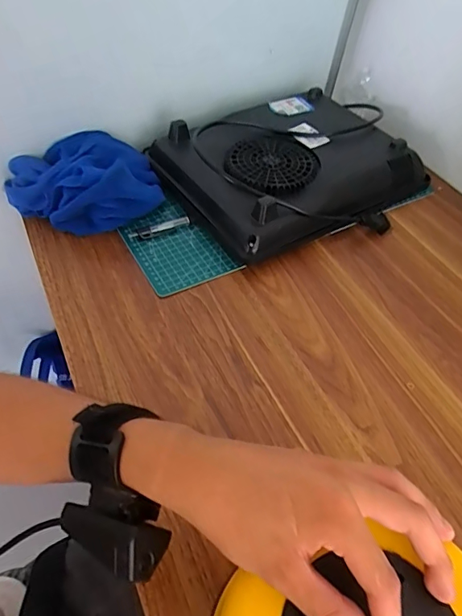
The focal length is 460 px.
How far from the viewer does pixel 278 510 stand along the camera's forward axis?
0.745ft

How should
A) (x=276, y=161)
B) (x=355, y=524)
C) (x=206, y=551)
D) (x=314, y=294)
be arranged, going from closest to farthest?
1. (x=355, y=524)
2. (x=206, y=551)
3. (x=314, y=294)
4. (x=276, y=161)

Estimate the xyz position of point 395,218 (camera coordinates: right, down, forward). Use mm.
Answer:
(229, -125, 640)

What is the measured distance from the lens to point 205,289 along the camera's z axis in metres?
0.56

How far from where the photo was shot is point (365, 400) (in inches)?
18.28

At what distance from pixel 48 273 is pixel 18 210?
127 millimetres

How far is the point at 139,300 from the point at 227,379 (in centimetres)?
14.6

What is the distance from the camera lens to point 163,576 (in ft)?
1.16

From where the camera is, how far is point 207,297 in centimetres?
54.6

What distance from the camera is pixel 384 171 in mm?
648

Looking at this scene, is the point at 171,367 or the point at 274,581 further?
the point at 171,367

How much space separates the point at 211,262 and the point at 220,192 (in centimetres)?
11.1

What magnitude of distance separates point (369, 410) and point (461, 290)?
8.57 inches

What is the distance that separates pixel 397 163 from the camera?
0.66 metres

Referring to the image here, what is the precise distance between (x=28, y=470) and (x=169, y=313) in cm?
25.0

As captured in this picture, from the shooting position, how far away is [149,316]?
0.52 meters

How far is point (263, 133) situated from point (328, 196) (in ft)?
0.49

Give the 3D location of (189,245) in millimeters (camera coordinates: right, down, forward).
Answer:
(-54, -81, 600)

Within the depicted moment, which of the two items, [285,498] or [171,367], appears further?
[171,367]

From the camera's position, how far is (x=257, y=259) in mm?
565

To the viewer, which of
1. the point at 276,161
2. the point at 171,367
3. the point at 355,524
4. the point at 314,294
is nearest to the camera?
the point at 355,524

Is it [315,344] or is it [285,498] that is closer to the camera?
[285,498]

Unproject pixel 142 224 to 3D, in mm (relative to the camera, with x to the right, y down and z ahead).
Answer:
(-121, -113, 625)
